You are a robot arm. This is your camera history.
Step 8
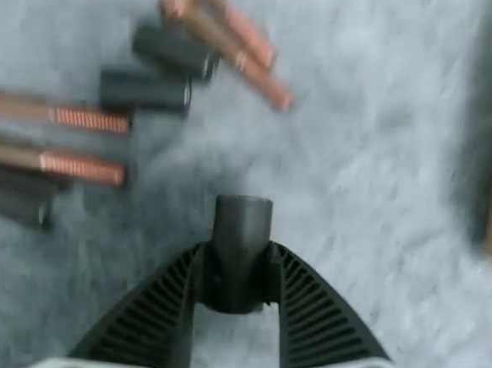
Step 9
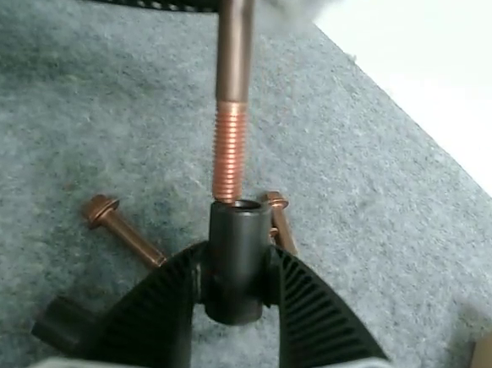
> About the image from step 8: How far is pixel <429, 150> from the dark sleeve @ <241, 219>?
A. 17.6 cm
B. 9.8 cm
B. 9.8 cm
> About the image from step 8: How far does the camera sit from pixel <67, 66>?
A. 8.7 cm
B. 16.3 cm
B. 16.3 cm
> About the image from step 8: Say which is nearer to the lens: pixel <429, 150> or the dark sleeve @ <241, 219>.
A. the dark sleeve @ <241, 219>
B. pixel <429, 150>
A. the dark sleeve @ <241, 219>
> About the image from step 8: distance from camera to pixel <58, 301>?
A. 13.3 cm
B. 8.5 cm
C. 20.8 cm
A. 13.3 cm
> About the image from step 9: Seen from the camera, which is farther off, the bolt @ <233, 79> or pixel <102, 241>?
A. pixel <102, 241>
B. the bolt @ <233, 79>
A. pixel <102, 241>
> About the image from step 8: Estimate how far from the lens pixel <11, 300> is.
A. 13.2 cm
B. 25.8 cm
A. 13.2 cm
